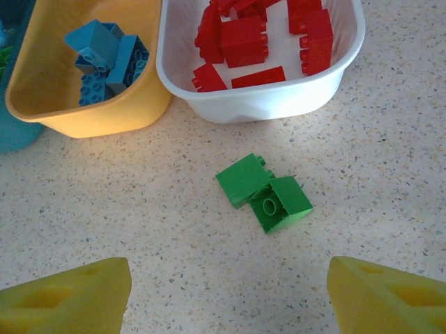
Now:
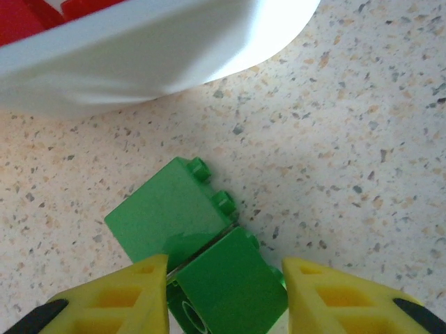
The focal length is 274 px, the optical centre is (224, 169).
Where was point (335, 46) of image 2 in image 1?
[340, 112]
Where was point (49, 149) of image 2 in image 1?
[199, 136]
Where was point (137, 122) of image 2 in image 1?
[245, 131]
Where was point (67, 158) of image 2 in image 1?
[207, 142]
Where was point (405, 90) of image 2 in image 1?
[368, 133]
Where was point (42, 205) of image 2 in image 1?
[189, 160]
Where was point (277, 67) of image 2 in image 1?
[313, 117]
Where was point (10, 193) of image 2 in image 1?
[174, 153]
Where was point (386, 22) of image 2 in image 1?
[363, 106]
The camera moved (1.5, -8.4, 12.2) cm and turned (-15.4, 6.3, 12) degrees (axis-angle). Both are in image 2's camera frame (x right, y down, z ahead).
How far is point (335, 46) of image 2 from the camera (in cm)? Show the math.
In image 1: (340, 112)
Lens distortion: small
Without the rotation = (340, 112) rotated by (15.4, -6.3, -12) degrees = (293, 11)
Parallax in x = 293 - 335 = -42 px
Pixels from centre = 293 - 224 = 69 px
Depth = (focal length * move right - pixels from centre * move ahead) / parallax = (274 * 1.5 - 69 * 12.2) / (-42) = (411 - 841.8) / (-42) = -430.8 / (-42) = 10.3 cm
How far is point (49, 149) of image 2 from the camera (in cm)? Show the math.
In image 1: (199, 136)
Lens distortion: small
Without the rotation = (199, 136) rotated by (15.4, -6.3, -12) degrees = (150, 66)
Parallax in x = 150 - 49 = 101 px
Pixels from centre = 150 - 224 = -74 px
Depth = (focal length * move right - pixels from centre * move ahead) / parallax = (274 * 1.5 - (-74) * 12.2) / 101 = (411 - (-902.8)) / 101 = 1313.8 / 101 = 13.0 cm
